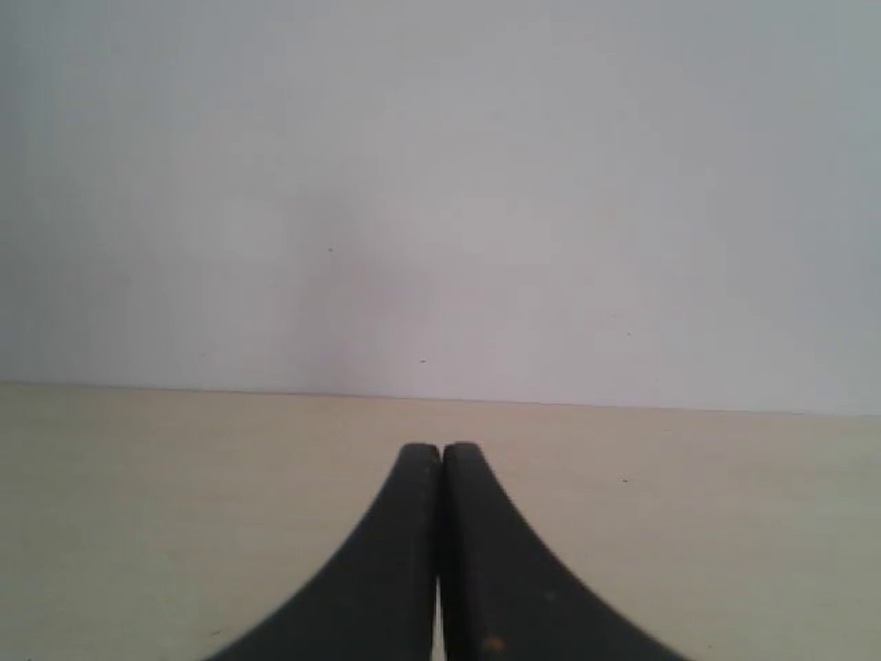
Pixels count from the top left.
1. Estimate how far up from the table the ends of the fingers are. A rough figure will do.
247 millimetres
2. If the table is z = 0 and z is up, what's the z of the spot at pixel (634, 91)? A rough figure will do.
306 millimetres
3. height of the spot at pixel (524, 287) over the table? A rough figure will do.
124 millimetres
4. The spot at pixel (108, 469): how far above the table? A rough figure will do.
0 millimetres
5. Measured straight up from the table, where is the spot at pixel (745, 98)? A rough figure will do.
298 millimetres
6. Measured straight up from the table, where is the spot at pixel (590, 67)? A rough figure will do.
327 millimetres
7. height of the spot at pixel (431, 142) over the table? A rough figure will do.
264 millimetres
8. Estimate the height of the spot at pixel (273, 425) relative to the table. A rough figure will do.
0 millimetres
